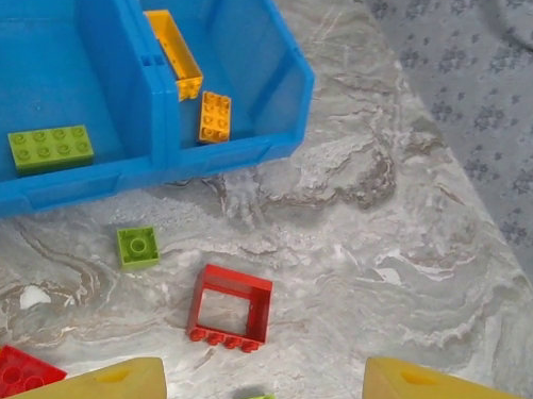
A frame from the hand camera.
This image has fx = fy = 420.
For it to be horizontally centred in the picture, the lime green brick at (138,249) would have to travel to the right.
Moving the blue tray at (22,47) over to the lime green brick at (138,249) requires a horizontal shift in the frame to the right.
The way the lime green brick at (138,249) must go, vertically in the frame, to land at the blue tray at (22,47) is up.
